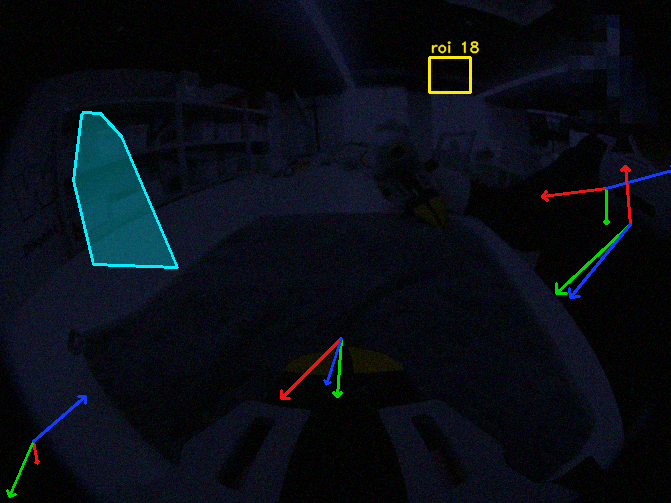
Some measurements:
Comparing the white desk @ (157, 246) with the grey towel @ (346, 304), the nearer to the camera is the grey towel.
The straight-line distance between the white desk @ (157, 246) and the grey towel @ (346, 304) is 15 inches.
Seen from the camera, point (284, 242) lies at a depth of 10 inches.
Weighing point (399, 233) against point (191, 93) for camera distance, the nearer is point (399, 233).
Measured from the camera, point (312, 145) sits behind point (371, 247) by 71 inches.
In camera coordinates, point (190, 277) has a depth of 8 inches.
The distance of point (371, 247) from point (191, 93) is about 120 inches.
